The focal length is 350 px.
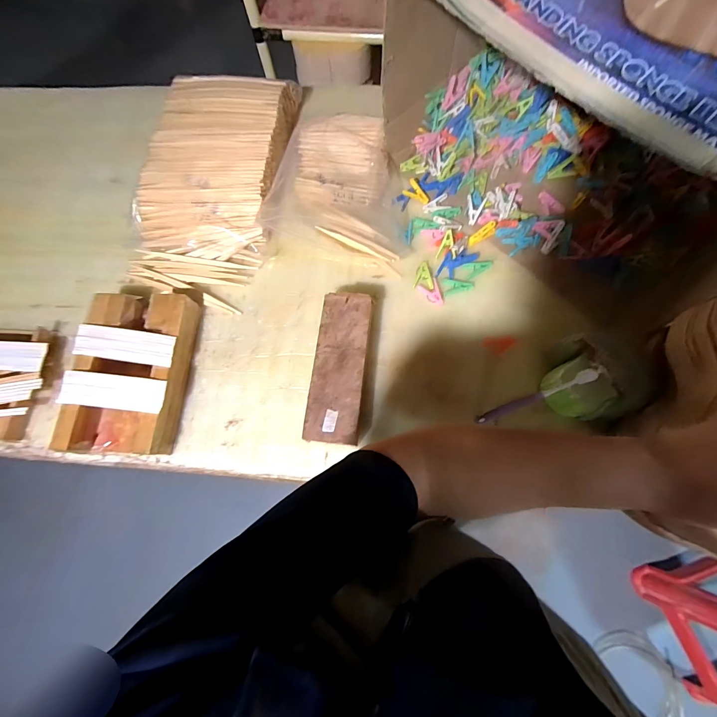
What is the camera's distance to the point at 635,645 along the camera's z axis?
113.8 cm

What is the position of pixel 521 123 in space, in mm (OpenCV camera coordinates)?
(320, -461, 684)

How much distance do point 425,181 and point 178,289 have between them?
0.529 meters

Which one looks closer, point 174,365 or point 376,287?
point 174,365

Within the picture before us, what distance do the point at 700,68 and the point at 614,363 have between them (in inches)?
13.44

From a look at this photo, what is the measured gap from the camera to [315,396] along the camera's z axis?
1.793 feet

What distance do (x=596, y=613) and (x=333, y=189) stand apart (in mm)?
1561

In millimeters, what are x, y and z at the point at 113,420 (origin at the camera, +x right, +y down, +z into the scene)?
(-428, 108, 608)

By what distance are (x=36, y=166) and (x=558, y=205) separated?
3.503ft

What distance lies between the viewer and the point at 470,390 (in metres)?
0.593

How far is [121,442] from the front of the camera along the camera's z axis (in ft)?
1.940

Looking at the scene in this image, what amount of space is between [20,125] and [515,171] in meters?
1.040

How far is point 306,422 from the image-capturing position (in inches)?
21.08

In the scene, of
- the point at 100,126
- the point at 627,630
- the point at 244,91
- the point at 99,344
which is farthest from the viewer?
the point at 627,630

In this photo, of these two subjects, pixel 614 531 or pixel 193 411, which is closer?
pixel 193 411

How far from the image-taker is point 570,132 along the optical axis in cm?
66.6

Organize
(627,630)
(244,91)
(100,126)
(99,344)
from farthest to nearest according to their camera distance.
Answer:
(627,630), (100,126), (244,91), (99,344)

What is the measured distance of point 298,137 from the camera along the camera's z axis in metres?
0.689

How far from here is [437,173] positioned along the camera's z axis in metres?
0.706

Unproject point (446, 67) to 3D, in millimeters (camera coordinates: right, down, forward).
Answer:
(168, -554, 664)

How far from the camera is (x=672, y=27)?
1.255 ft

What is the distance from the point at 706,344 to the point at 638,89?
302 millimetres

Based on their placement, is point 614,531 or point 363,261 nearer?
point 363,261
